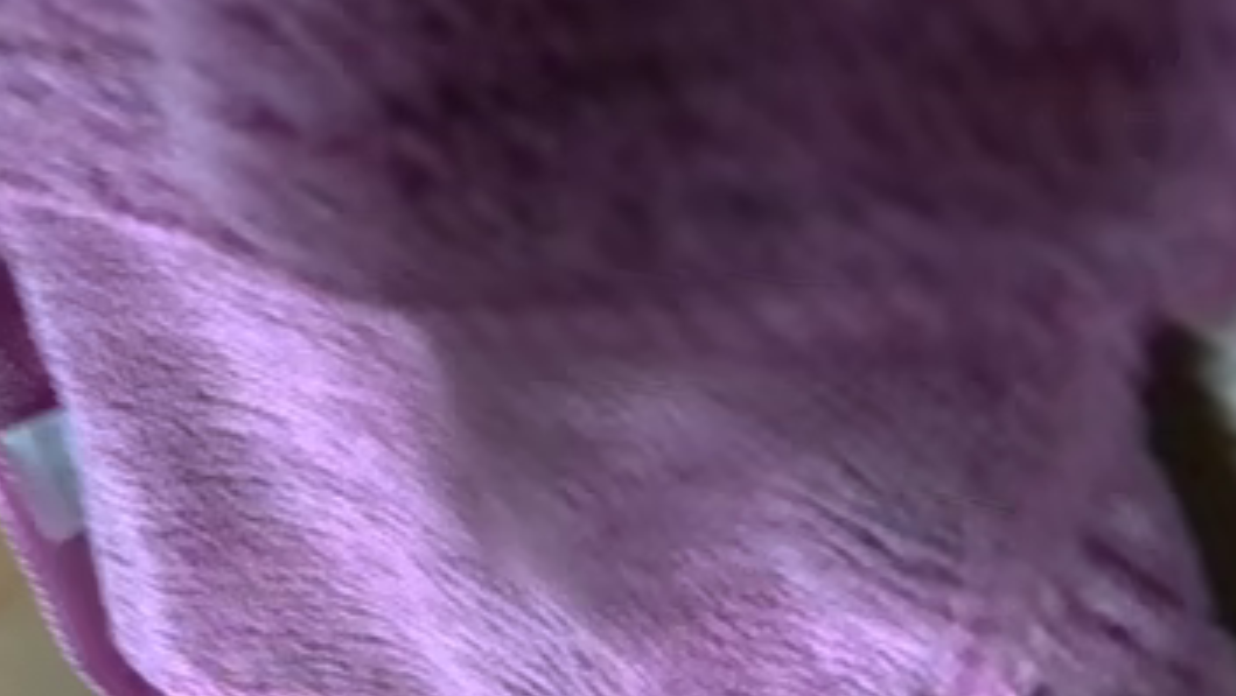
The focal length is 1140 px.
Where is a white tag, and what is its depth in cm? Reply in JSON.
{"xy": [33, 445], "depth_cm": 16.3}
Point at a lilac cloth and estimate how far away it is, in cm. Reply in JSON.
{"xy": [579, 201], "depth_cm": 6.1}
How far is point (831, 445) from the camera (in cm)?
6.6
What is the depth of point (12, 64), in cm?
8.1
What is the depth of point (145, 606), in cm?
12.9
